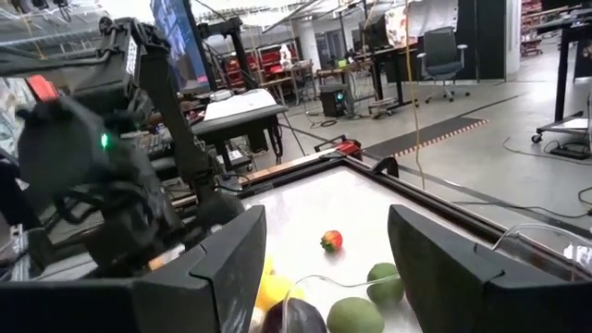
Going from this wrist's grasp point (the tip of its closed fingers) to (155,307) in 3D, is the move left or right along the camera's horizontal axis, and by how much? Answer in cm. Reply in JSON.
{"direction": "left", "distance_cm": 3.0}

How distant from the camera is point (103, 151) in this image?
25.1 centimetres

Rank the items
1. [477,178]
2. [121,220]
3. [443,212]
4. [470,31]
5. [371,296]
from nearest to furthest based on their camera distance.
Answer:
[121,220] < [371,296] < [443,212] < [477,178] < [470,31]

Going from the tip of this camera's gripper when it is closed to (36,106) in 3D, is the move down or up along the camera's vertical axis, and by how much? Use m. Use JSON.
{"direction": "up", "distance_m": 0.069}

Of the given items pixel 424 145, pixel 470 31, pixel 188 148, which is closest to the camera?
pixel 188 148

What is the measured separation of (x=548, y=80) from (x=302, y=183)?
5.96 m

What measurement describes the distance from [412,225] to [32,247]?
71.7 centimetres

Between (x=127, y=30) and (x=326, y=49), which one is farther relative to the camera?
(x=326, y=49)

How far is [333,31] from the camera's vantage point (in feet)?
16.96

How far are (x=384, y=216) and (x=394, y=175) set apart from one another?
18.4cm

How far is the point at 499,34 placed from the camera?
4.92 metres

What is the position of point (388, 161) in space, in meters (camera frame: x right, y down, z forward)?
(0.204, -0.020, 0.697)

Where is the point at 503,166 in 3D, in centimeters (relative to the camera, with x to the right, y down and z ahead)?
(174.2, -3.5, 254.7)

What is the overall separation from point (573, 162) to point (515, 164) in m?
0.39

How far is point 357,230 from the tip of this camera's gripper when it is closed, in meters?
0.43

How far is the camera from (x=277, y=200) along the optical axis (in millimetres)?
705

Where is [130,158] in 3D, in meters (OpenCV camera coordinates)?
(-0.163, -0.011, 0.287)

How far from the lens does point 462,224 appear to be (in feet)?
1.53

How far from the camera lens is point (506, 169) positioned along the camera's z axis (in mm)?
2489

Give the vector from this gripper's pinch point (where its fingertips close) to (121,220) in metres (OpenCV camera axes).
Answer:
(-0.181, 0.030, 0.175)

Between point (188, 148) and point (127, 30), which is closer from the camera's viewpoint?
point (127, 30)

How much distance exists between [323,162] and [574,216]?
184.6cm

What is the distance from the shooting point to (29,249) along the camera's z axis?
53.9 cm

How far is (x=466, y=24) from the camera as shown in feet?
16.83

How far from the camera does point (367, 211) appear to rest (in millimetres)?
577

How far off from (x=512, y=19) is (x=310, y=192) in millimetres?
5968
